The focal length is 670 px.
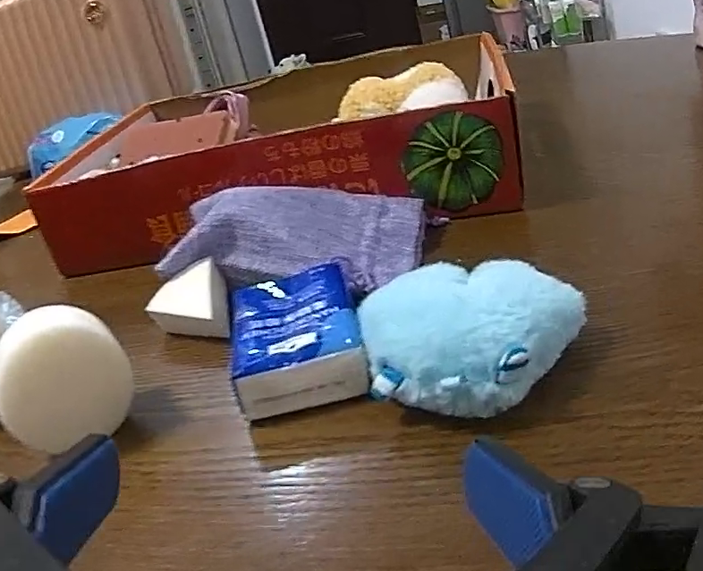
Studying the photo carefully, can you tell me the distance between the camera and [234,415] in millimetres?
274

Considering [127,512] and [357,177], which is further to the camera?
[357,177]

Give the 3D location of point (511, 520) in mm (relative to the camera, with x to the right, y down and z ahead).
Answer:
(29, 41, 110)

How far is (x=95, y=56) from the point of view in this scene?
2.362 ft

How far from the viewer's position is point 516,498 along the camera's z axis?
109 mm

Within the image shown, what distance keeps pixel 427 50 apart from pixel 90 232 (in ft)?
1.05

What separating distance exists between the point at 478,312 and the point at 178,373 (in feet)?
0.50

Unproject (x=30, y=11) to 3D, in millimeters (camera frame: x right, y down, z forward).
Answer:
(-383, -337, 693)

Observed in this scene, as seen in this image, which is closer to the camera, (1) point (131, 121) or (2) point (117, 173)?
(2) point (117, 173)

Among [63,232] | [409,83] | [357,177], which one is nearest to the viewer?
[357,177]

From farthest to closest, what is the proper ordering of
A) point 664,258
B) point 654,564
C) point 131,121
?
point 131,121
point 664,258
point 654,564

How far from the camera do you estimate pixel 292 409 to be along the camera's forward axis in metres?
0.26

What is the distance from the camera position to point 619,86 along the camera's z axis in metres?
0.58

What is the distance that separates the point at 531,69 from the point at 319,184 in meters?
0.41

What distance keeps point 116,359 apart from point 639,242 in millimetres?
261

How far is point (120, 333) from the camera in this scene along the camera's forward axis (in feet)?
1.17

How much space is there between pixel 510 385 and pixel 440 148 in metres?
0.18

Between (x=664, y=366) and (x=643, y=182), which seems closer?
(x=664, y=366)

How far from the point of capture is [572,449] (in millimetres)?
215

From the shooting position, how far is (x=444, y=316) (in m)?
0.24

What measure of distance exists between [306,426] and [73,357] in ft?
0.32

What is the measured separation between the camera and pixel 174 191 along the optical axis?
0.40 metres

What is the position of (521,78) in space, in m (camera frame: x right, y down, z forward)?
(0.182, -0.217, 0.663)
